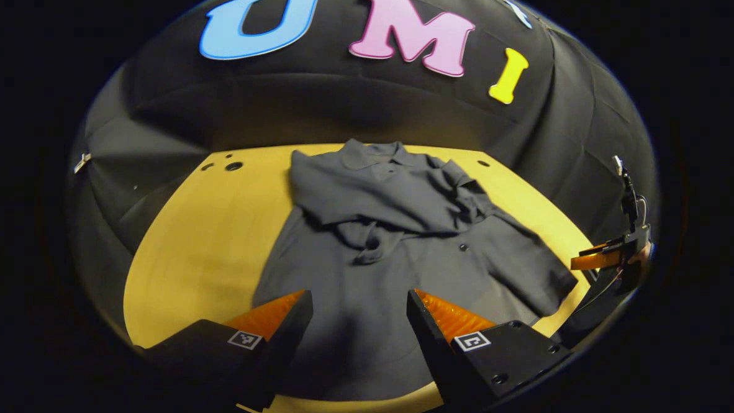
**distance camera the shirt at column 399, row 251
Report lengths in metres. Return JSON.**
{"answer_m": 0.248}

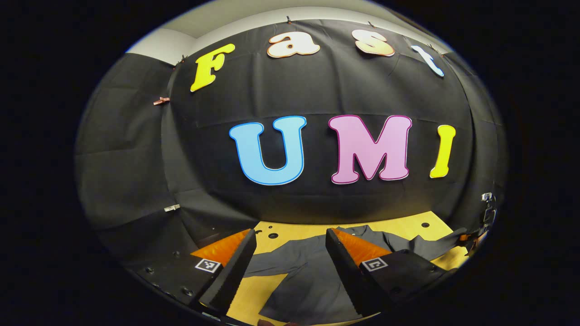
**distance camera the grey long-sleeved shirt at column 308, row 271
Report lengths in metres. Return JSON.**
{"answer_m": 0.400}

